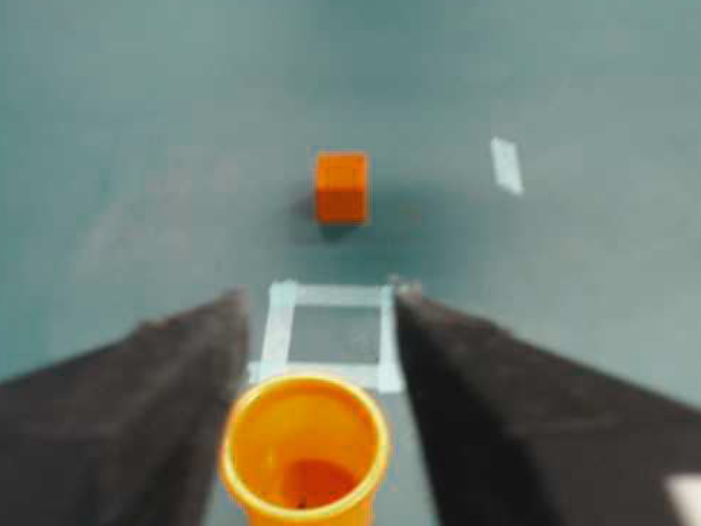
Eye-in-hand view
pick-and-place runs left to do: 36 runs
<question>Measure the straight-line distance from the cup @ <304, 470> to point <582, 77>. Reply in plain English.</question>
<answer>They're about 0.306 meters apart.</answer>
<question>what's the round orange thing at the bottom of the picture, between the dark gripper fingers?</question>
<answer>an orange cup</answer>
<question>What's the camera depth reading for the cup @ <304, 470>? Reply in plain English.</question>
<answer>Depth: 0.356 meters.</answer>
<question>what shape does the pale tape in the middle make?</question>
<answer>it makes a square outline.</answer>
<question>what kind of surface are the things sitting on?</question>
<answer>they're on a plain, flat grey-green surface.</answer>
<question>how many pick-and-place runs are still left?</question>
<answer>there are 36 runs left.</answer>
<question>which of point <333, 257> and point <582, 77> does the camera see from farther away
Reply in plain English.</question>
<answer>Farther: point <582, 77></answer>
